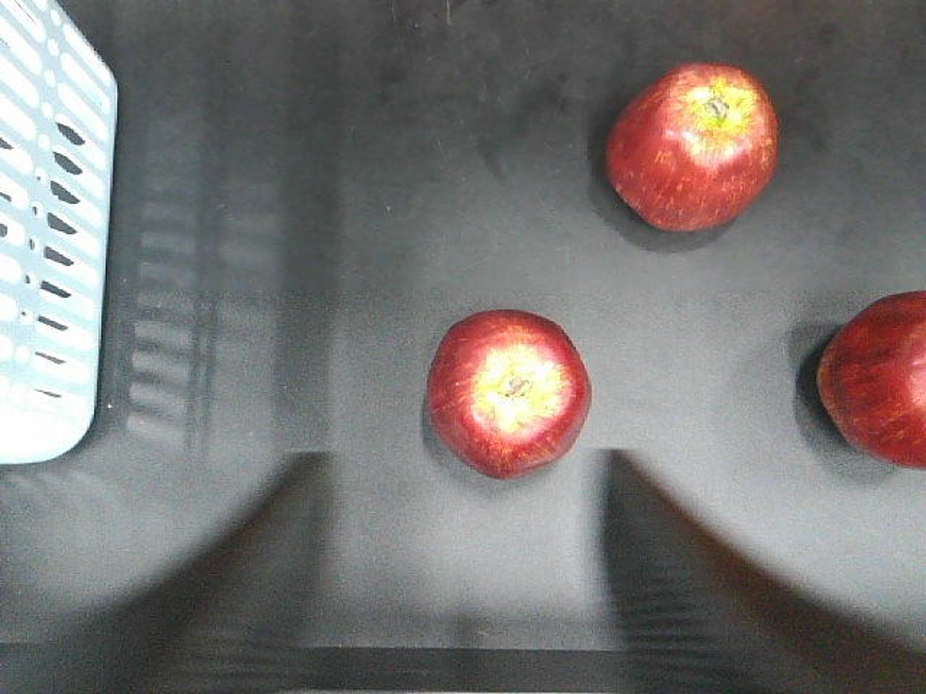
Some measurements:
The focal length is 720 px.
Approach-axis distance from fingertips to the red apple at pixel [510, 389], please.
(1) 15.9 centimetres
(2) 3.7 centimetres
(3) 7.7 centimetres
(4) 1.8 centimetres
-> 1
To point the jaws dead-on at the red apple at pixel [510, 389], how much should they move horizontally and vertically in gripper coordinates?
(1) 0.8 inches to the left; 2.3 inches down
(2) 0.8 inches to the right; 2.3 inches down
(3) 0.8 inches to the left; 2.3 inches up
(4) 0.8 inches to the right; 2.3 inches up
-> 2
